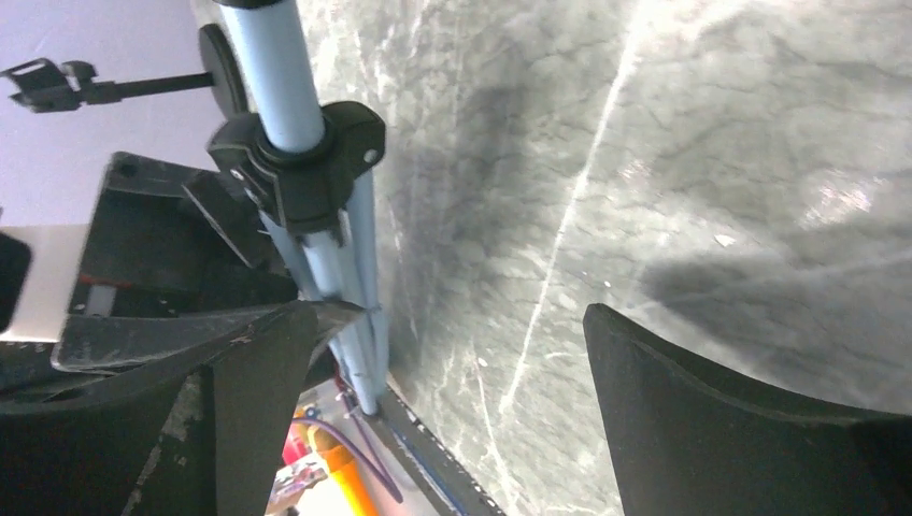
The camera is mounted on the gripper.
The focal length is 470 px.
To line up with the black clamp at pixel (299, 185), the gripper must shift left.
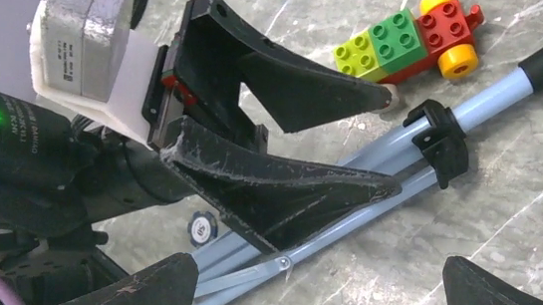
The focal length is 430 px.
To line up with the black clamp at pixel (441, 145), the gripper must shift right.
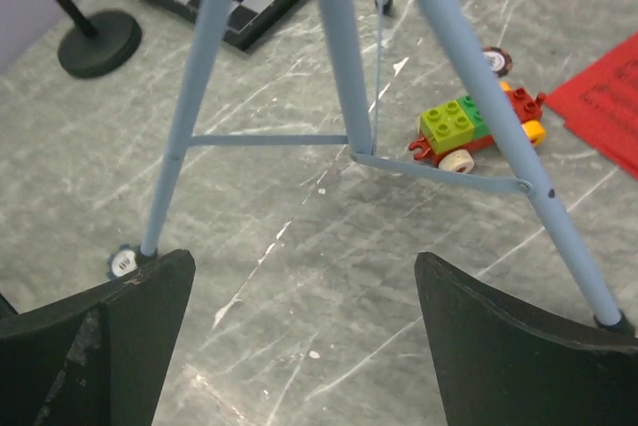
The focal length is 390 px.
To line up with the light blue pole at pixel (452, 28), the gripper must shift right.
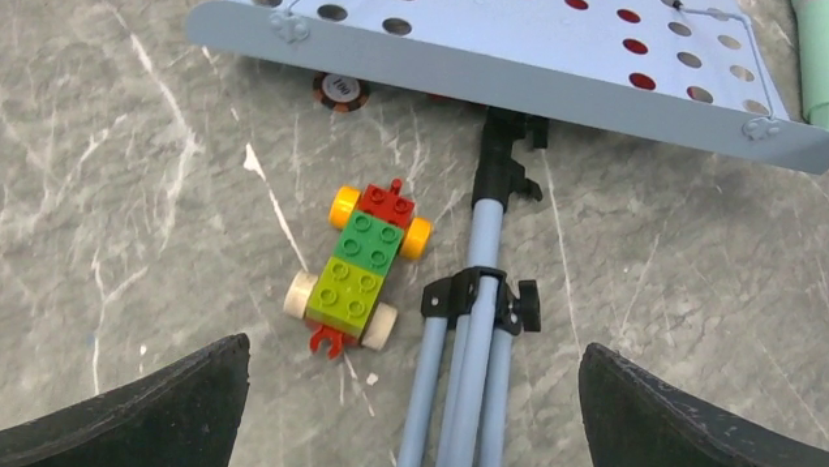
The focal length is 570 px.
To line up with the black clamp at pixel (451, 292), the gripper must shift right.
